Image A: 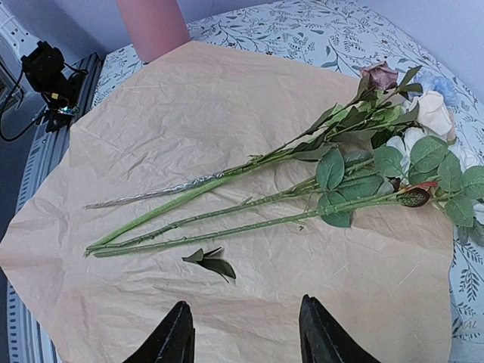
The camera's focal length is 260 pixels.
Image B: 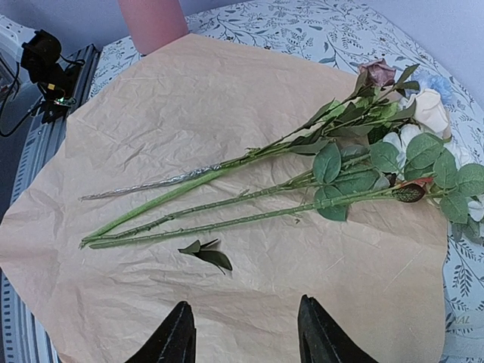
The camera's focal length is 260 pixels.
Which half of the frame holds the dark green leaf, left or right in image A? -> Right
